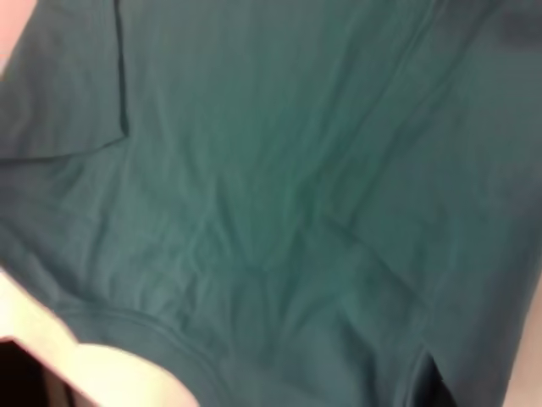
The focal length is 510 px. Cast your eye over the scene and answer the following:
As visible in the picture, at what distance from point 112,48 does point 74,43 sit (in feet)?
0.163

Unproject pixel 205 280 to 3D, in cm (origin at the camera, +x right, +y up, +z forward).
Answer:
(-5.1, -5.3, 36.7)

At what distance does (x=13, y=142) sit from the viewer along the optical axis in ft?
1.568

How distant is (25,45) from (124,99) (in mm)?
144

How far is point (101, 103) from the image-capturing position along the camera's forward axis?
17.40 inches

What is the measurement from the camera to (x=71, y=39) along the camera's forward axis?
1.527ft

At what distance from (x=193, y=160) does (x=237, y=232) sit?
6.9cm

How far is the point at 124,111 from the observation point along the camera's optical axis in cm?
42.9

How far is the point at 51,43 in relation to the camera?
47.7cm

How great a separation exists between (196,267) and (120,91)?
16.8cm

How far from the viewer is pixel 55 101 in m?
0.471

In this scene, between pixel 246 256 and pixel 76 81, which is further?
pixel 76 81

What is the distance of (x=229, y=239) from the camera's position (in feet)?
1.199

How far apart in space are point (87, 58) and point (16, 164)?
119 millimetres

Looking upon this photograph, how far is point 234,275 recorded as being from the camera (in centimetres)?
35.7

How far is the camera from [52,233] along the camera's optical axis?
44.9 cm

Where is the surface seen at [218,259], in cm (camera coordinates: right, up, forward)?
(-4.1, -3.8, 36.6)

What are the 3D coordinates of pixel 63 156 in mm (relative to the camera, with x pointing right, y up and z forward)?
(-189, 44, 460)
